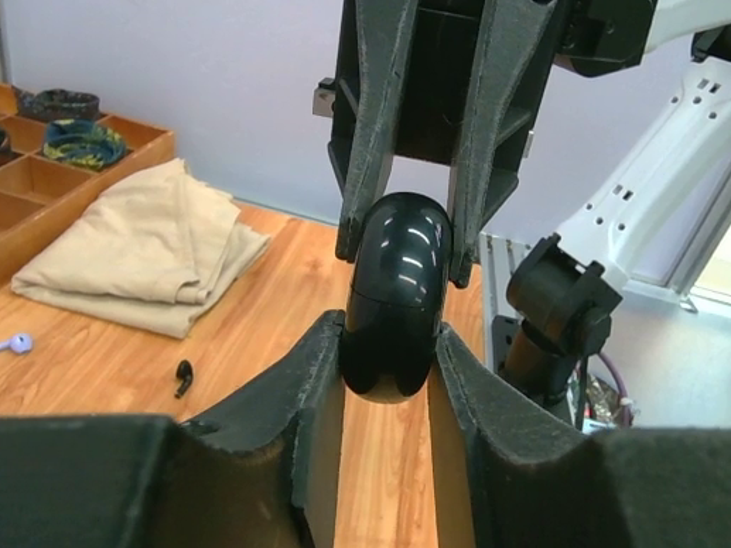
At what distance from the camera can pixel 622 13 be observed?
25.3 centimetres

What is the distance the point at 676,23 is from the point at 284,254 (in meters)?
0.460

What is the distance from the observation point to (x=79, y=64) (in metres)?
0.770

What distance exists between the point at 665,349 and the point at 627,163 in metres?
0.313

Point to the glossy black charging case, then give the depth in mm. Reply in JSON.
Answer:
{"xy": [392, 298], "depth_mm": 110}

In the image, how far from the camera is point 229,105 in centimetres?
76.6

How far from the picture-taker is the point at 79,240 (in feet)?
1.826

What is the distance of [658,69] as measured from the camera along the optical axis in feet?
2.174

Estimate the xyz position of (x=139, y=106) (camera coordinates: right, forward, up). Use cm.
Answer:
(-32.1, 78.7, 23.8)

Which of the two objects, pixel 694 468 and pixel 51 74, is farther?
pixel 51 74

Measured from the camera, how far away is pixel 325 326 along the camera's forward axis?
0.134 metres

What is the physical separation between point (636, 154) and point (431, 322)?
403 mm

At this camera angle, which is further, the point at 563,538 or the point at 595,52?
the point at 595,52

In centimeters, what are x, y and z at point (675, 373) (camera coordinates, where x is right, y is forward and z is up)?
(35.3, 61.4, -11.4)

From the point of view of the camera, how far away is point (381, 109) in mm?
135

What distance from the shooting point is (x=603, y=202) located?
449 mm

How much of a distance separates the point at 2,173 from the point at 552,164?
2.170 feet

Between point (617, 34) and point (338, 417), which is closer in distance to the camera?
point (338, 417)
